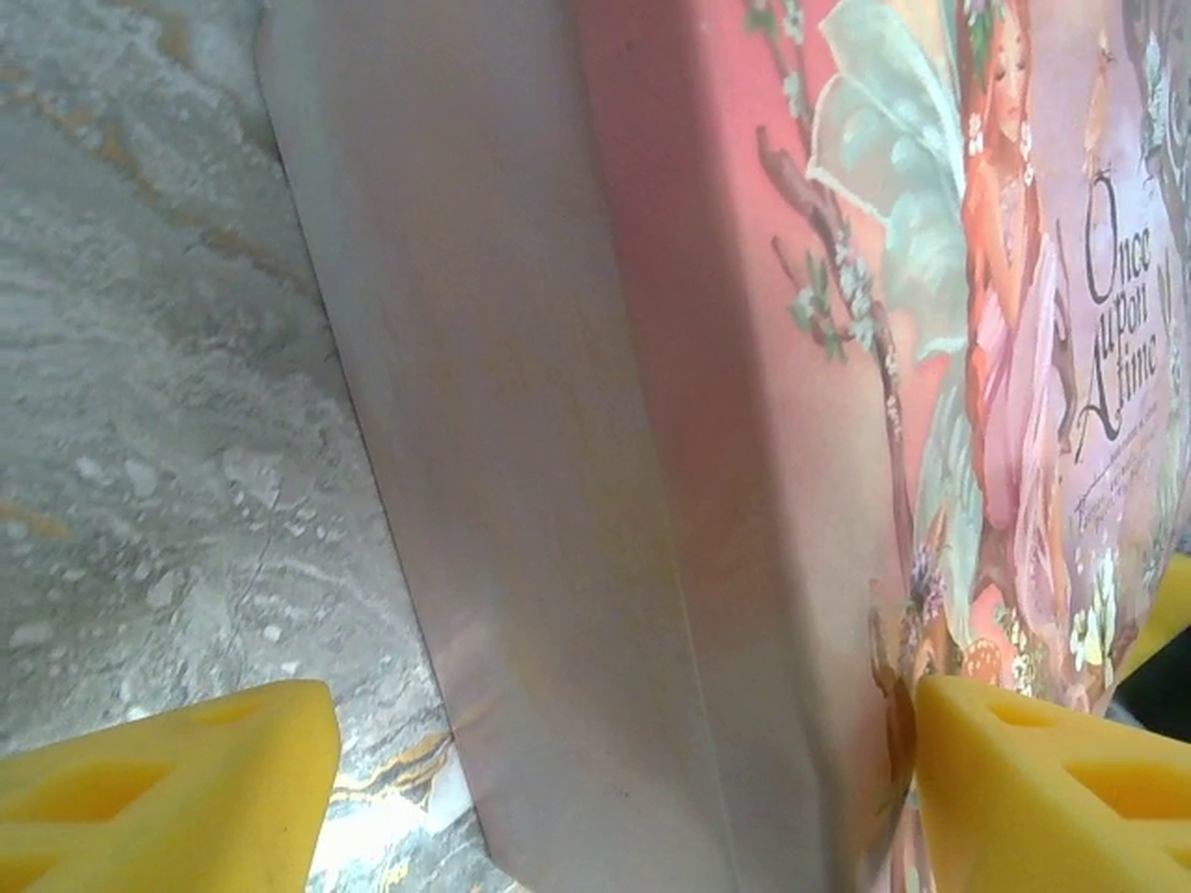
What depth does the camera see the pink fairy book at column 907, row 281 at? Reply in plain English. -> Looking through the camera, the pink fairy book at column 907, row 281 is about 81 mm away.
